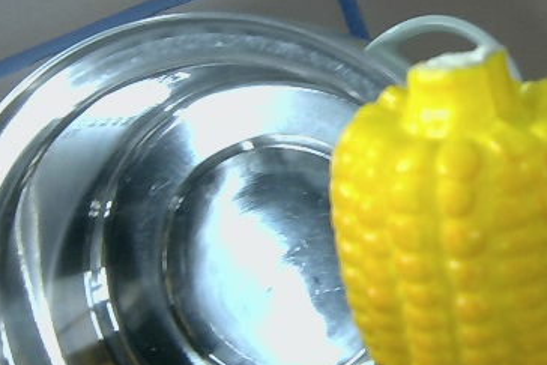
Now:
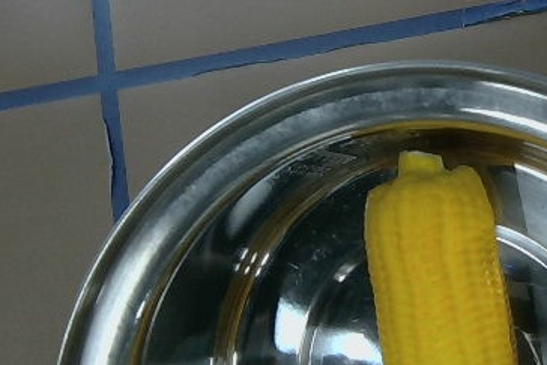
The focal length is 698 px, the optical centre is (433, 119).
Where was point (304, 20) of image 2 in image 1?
out of view
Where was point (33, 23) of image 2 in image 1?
out of view
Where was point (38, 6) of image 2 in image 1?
out of view
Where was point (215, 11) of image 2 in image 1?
[35, 5]
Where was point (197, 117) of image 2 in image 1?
hidden
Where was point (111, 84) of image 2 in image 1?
out of view
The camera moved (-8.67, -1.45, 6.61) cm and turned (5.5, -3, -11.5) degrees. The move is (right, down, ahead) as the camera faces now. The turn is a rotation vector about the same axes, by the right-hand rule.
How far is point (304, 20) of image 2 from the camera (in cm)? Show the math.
In image 1: out of view, so can't triangulate
Estimated depth: about 36.2 cm
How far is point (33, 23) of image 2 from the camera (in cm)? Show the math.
In image 1: out of view, so can't triangulate
Estimated depth: about 38.3 cm
